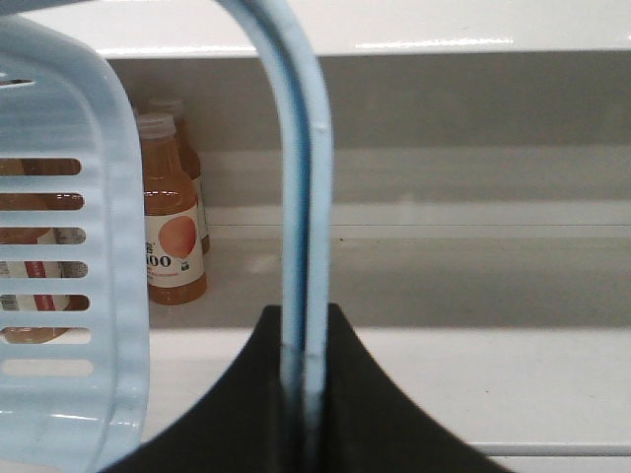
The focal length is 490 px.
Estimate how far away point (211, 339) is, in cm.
48.8
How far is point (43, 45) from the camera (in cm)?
18.7
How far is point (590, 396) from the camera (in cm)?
39.4
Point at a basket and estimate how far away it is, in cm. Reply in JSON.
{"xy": [124, 266], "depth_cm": 23.8}
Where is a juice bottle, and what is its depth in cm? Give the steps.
Position in the image: (170, 212)
Edge pixels: (167, 114), (178, 304)
Size in the image = √((178 - 167)² + (304 - 114)²) = 190 px
Actual size ≈ 20.8 cm
Depth = focal length · actual size / size in the image = 490 · 20.8 / 190 = 53.6 cm
